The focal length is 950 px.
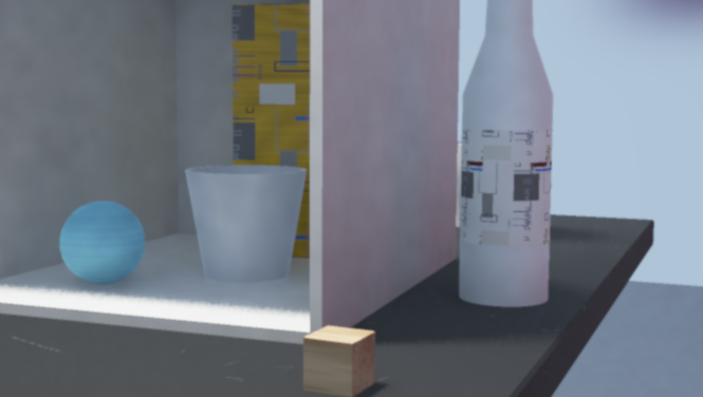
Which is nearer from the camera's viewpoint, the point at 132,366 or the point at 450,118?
the point at 132,366

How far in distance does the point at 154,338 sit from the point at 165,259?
22.3cm

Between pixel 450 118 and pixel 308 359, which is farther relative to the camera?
pixel 450 118

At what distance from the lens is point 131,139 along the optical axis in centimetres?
81.2

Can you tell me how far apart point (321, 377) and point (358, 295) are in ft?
0.462

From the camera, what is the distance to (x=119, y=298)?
604 millimetres

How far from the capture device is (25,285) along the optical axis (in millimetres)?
643

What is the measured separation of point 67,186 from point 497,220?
0.336 metres

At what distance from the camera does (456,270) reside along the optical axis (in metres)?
0.747

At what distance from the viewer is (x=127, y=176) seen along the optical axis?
808mm

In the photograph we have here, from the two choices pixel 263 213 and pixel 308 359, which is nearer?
pixel 308 359

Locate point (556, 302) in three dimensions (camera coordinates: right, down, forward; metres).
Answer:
(0.137, 0.069, 0.633)

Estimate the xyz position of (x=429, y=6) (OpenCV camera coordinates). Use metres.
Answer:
(0.057, -0.141, 0.694)

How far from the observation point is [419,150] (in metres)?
0.684

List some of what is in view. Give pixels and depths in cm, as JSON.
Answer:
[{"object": "bottle", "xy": [506, 148], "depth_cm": 60.8}, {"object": "cup", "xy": [245, 220], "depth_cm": 64.6}, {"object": "block", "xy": [338, 361], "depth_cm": 43.0}, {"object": "ball", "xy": [102, 242], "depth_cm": 62.2}]

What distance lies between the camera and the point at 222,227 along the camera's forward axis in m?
0.650

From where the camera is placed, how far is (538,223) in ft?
2.032

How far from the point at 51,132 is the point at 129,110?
4.19 inches
